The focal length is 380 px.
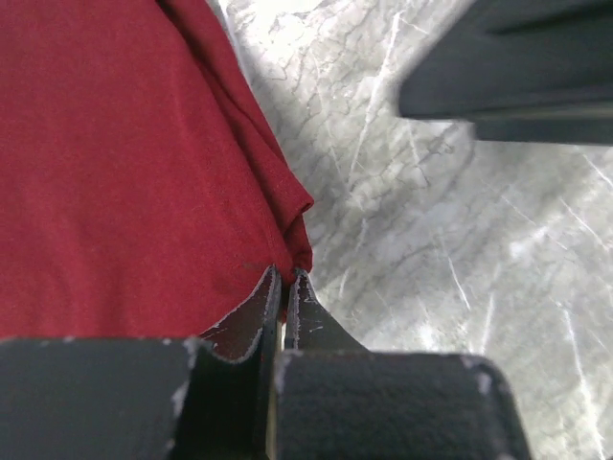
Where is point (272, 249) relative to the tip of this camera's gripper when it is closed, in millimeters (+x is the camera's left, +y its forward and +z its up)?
(10, 30, 9)

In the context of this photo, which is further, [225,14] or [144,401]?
[225,14]

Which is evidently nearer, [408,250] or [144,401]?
[144,401]

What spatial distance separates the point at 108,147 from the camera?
198 millimetres

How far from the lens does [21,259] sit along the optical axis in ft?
0.679

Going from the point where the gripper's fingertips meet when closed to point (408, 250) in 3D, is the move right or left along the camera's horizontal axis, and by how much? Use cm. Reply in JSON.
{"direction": "right", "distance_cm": 6.2}

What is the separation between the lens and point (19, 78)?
0.195 m

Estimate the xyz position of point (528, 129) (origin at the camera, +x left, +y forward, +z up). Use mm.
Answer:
(-106, 176, 49)

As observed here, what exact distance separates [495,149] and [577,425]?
0.162 metres

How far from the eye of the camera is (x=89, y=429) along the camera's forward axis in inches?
1.16

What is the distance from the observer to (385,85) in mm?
194

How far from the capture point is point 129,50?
0.189 m

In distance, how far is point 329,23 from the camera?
0.193 meters

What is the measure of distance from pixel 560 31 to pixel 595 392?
0.667 feet

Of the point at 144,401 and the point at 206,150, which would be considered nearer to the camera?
the point at 144,401

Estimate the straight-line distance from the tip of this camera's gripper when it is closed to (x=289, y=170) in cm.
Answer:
6.2

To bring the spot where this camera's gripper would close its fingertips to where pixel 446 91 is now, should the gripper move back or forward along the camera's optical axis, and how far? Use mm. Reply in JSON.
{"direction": "back", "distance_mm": 34}

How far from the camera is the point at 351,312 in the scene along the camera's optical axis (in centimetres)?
21.1

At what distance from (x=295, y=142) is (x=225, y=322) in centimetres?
13.2

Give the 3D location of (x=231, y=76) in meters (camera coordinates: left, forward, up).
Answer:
(0.037, 0.189, 0.079)

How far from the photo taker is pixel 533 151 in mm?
193

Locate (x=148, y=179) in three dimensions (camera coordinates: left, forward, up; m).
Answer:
(0.083, 0.199, 0.028)

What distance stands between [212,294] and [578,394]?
0.211 meters

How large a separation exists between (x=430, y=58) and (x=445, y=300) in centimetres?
13.3
